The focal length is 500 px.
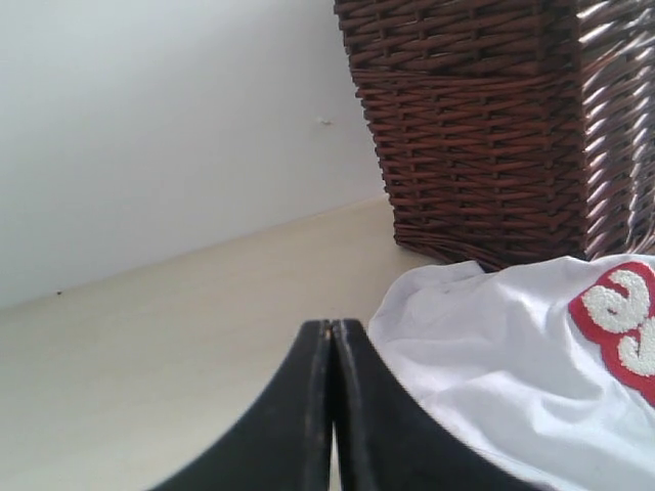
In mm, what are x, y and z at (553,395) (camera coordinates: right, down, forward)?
(134, 102, 301)

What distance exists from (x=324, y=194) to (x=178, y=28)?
268mm

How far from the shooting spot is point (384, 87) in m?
0.45

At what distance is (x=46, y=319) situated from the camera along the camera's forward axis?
62.3 cm

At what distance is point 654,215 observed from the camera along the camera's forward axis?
1.557ft

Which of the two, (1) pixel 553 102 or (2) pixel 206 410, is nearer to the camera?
(1) pixel 553 102

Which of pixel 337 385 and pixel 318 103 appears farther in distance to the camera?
pixel 318 103

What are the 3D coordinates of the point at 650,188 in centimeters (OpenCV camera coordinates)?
(29.4, -3.1, 46.2)

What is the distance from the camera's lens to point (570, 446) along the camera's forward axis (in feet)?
0.94

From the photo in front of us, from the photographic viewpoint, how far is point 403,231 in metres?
0.54

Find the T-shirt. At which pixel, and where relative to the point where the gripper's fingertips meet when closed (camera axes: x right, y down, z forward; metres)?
(491,349), offset (0.110, 0.054, 0.223)

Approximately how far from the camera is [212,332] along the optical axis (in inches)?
20.30

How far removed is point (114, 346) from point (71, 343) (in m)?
0.06

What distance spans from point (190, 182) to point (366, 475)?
59.5 cm

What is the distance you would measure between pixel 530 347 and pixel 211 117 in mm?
429

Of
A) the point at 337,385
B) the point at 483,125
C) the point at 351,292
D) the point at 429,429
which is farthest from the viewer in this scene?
the point at 351,292

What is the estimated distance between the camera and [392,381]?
0.09m

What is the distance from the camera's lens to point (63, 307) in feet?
2.10
